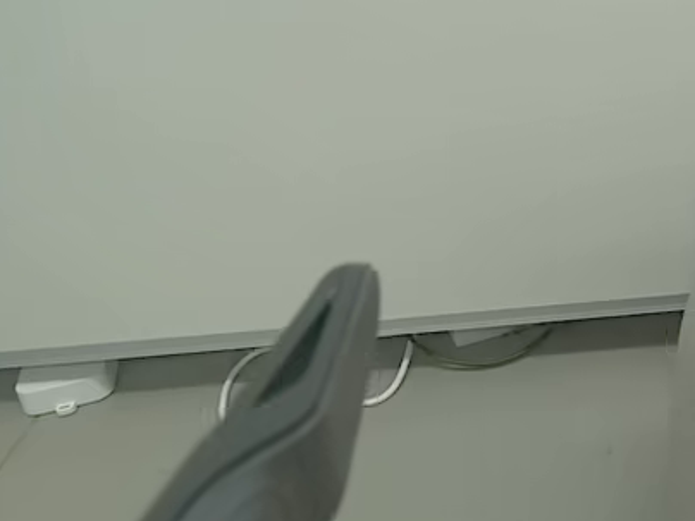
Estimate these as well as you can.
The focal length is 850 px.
<question>So is the point at (683,454) further from the camera than 100 cm, would you say? (yes/no)</question>
<answer>no</answer>
<question>Estimate depth: the point at (460,122). (in cm) No need to be exact. Leave out the unit.</question>
<answer>73</answer>
<question>what is distance of the point at (117,66) to the camera
(in cm) No need to be exact. Leave out the unit.</question>
<answer>76</answer>
<question>Is the point at (190,36) further away from the camera than the point at (234,441)? (yes/no)</question>
<answer>yes</answer>
<question>From the camera, how far is the point at (496,480) in cm? No need to be exact. Leave out the unit.</question>
<answer>75</answer>
<question>Estimate the camera's range to the point at (344,91). (in cm) No need to be exact. Leave out the unit.</question>
<answer>74</answer>
